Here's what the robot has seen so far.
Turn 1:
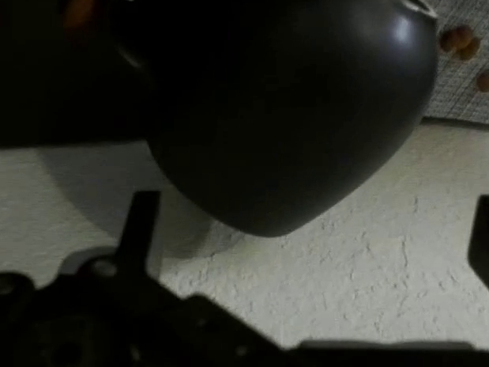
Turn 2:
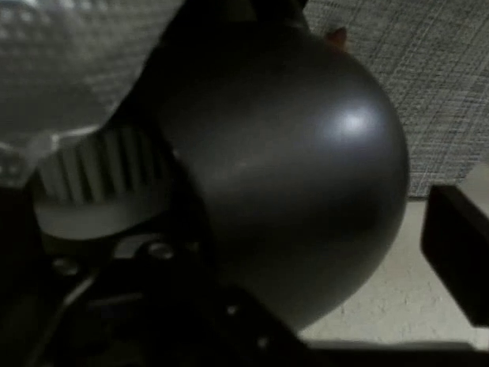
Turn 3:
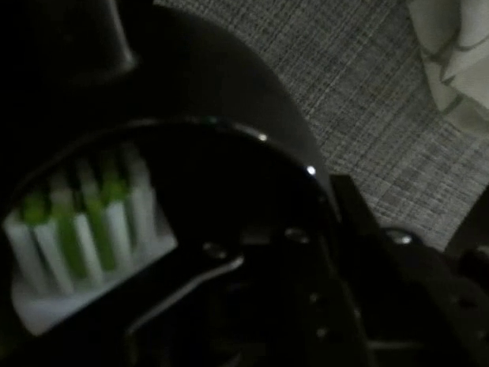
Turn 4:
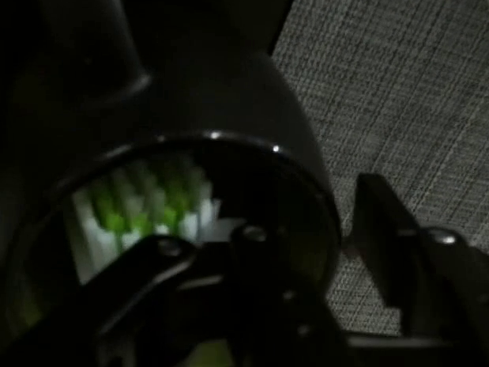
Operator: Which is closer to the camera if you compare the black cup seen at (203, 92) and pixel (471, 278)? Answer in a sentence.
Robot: Pixel (471, 278) is nearer the lens.
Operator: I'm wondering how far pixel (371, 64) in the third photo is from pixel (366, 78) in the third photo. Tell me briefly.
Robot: Just about 0.8cm.
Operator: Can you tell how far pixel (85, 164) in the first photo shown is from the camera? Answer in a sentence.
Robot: The camera is 29.6cm from pixel (85, 164) in the first photo shown.
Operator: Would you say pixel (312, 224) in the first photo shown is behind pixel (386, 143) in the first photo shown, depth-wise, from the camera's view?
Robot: Yep
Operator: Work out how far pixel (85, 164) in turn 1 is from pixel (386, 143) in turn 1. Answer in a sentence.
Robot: My estimate is 15.4cm.
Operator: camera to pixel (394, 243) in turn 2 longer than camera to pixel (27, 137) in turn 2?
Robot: Yep
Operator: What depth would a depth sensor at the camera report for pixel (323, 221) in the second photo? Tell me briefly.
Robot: Roughly 14.9cm from the viewpoint.
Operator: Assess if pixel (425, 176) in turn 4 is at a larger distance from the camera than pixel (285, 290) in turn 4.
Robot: Yep
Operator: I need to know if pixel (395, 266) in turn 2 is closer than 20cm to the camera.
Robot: Nope
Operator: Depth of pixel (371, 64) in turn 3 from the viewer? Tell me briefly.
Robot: Approximately 29.2cm.
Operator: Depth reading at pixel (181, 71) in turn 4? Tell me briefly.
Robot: About 14.8cm.
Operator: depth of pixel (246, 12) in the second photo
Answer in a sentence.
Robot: The depth is 21.6cm.
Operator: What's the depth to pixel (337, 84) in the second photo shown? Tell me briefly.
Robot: Depth: 15.7cm.
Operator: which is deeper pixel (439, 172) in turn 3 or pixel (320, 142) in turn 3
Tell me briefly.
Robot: Pixel (439, 172) in turn 3, by depth.
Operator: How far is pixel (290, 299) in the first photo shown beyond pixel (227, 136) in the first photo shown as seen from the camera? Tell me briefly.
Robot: 6.7cm.
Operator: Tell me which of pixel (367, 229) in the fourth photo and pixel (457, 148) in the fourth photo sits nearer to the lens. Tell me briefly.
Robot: Should be pixel (367, 229) in the fourth photo.
